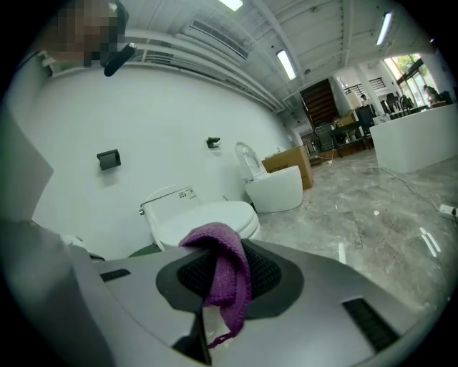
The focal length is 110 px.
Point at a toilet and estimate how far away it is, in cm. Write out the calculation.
Pixel: (277, 191)
Edge pixels: (245, 181), (298, 167)
Apparent size = √((298 - 245)² + (181 - 167)²) = 55 px
Real size ≈ 62.2 cm
Distance from the camera = focal length · real size / apparent size = 110 · 62.2 / 55 = 124.4 cm
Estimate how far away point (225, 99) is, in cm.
185.8
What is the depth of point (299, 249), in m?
0.57
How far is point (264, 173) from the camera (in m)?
1.49
